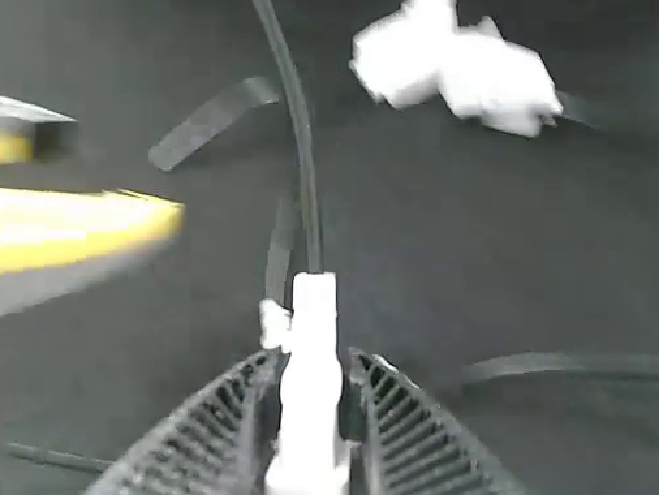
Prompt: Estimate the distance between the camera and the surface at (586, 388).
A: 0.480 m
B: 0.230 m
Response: B

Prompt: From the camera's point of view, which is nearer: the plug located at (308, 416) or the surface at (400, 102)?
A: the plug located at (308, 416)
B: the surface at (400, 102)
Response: A

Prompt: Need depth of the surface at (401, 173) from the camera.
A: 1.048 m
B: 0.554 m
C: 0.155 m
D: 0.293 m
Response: D

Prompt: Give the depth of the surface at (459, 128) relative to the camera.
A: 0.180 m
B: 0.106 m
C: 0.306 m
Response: C

